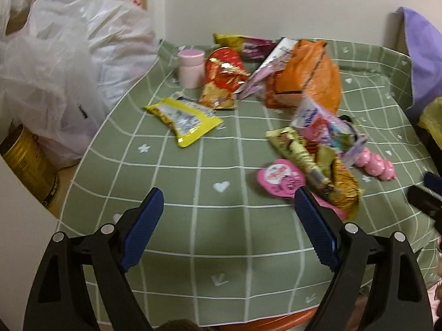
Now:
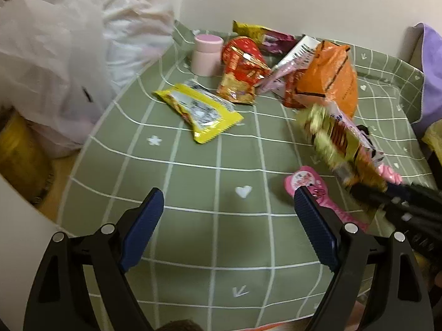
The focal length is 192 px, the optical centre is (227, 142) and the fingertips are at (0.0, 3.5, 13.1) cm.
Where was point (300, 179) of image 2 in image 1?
[275, 172]
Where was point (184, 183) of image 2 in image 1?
[168, 182]
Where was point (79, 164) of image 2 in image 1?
[78, 171]
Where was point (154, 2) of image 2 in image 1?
[134, 26]
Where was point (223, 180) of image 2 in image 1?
[203, 178]
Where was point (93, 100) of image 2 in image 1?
[88, 116]
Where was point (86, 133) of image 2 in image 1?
[85, 145]
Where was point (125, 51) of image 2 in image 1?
[114, 72]
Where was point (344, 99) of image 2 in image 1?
[325, 93]
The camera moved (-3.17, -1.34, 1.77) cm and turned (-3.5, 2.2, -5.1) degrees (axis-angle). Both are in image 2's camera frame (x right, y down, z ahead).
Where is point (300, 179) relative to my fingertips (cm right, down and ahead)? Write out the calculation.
In image 1: (275, 172)
Lens distortion: too large to triangulate
Estimated depth ≈ 17.3 cm
Right of the camera ≈ 7.0 cm
Down from the camera ≈ 3.6 cm
Offset = (right, down, depth) - fingertips = (7.0, 3.6, 17.3) - (0.0, 3.5, 13.1) = (7.0, 0.1, 4.2) cm
Between the fingers? no
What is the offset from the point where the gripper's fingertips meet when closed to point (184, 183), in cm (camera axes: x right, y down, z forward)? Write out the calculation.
In image 1: (168, 182)
Lens distortion: too large to triangulate
Estimated depth ≈ 17.1 cm
Right of the camera ≈ -4.0 cm
Down from the camera ≈ 3.8 cm
Offset = (right, down, depth) - fingertips = (-4.0, 3.8, 17.1) - (0.0, 3.5, 13.1) = (-4.0, 0.3, 4.0) cm
Between the fingers? no
